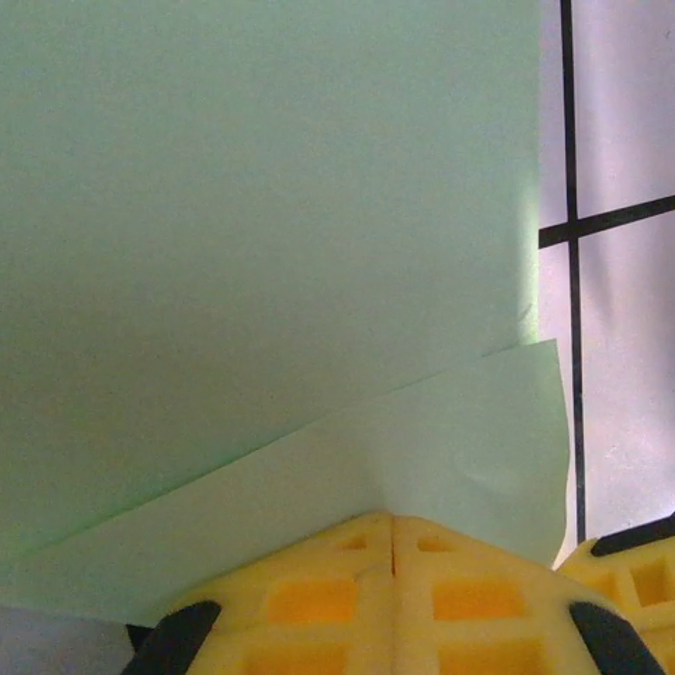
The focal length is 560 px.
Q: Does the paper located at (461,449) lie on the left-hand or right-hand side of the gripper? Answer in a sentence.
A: To center on the paper located at (461,449), the arm must translate right.
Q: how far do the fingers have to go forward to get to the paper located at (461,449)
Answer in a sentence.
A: The forward distance from the fingertips along the approach axis to the paper located at (461,449) is 1.5 cm.
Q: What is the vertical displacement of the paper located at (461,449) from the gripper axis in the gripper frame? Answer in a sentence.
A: For the arm to point straight at the paper located at (461,449), its up/down shift in the gripper's own frame is 0.8 cm up.
